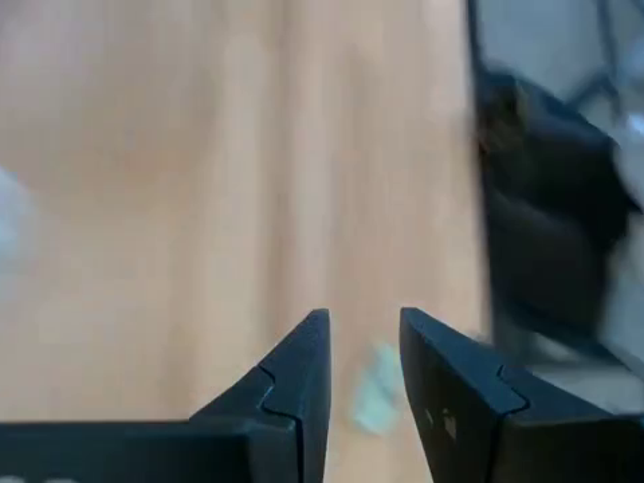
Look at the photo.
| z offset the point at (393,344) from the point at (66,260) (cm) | 6.7 |
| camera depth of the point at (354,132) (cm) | 32.6 |
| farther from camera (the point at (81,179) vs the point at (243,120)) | point at (243,120) |
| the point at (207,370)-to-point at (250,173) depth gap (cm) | 4.0 |
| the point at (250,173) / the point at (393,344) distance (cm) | 15.0 |
